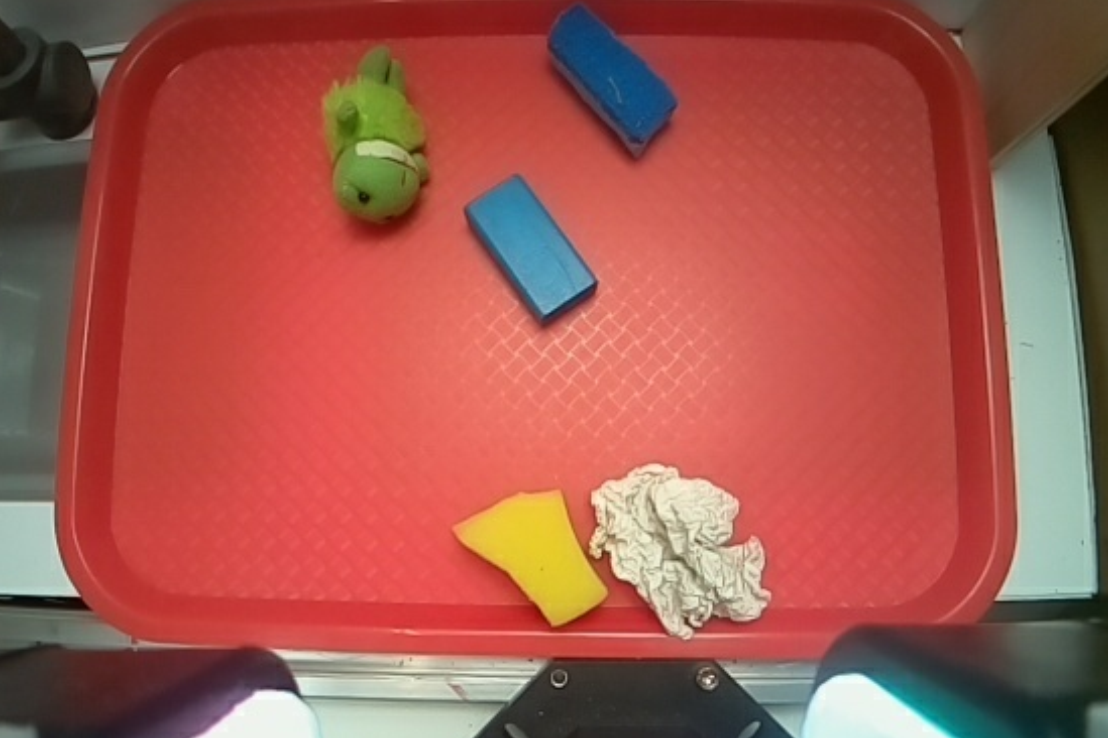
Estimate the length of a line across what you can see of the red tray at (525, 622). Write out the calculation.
Actual span: about 41.3 cm
Edges: (71, 322), (1004, 322)
Span in pixels = 1004 - 71 = 933 px
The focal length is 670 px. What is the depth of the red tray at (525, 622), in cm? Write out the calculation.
Distance from the camera = focal length * actual span / span in pixels = 670 * 41.3 / 933 = 29.7 cm
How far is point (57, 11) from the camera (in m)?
0.30
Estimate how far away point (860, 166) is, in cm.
29.9
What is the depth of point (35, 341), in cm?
30.8
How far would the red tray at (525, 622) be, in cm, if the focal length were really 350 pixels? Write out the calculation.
Distance from the camera = focal length * actual span / span in pixels = 350 * 41.3 / 933 = 15.5 cm
